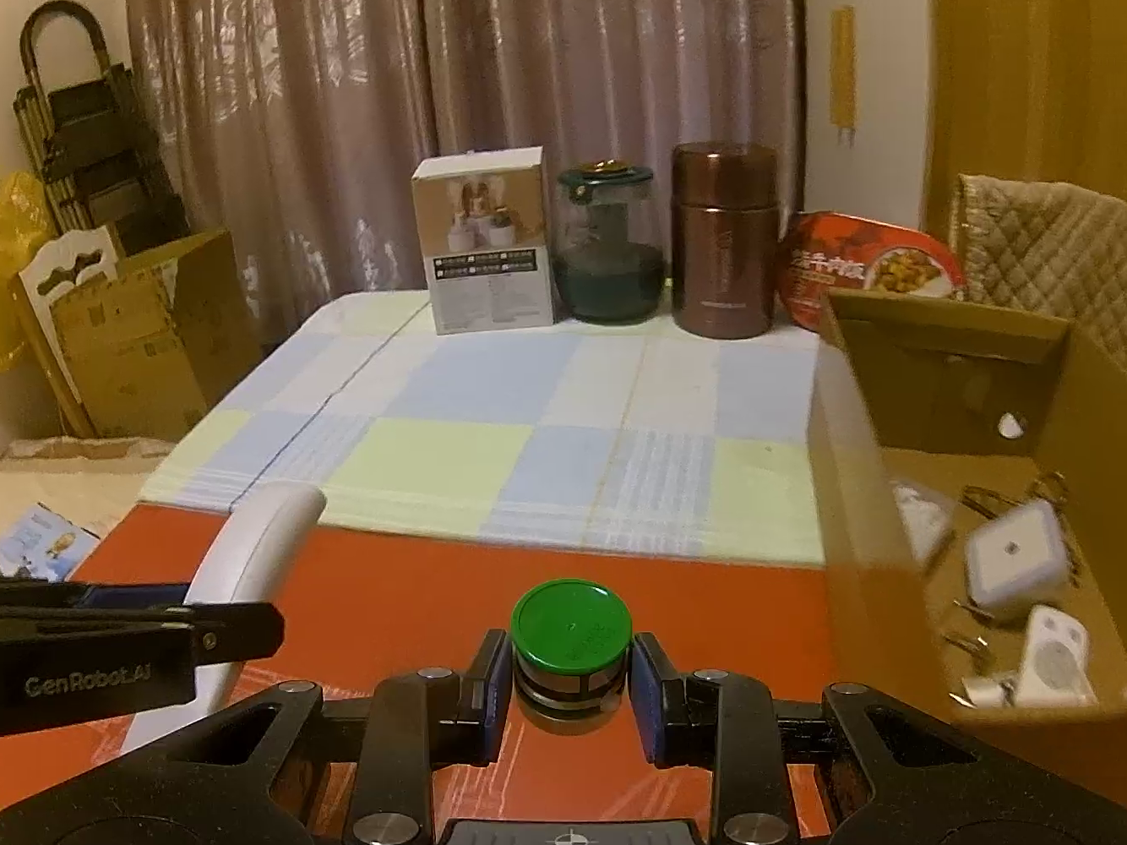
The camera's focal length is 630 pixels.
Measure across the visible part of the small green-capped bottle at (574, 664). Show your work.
Actual size: about 3.3 cm
Opposite edges: (563, 578), (582, 717)
Apparent size = sqrt((582 - 563)^2 + (717 - 578)^2) = 140 px
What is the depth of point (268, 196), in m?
1.530
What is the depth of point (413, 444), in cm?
51.5
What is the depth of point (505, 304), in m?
0.657
